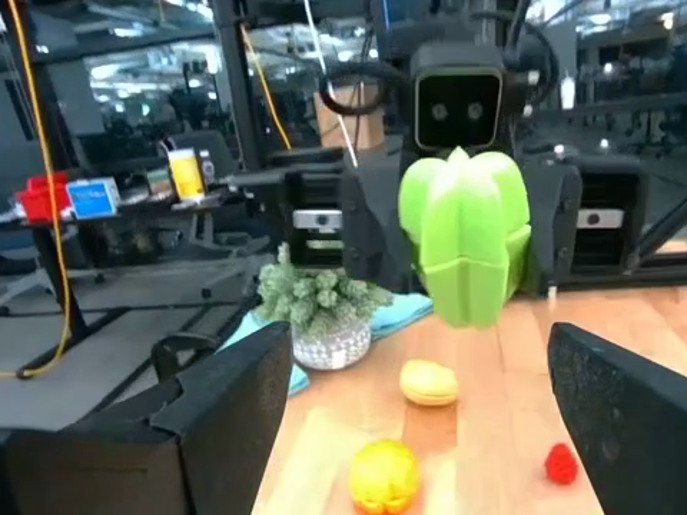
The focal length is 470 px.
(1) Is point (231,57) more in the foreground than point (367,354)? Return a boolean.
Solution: false
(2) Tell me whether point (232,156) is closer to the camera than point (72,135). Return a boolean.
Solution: true
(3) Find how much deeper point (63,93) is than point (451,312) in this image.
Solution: roughly 3.493 metres
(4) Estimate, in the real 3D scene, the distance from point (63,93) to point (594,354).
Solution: roughly 4.384 metres
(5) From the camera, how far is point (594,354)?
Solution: roughly 0.082 metres
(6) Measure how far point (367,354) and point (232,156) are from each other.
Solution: roughly 2.148 metres
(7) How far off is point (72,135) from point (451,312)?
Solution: roughly 4.266 metres
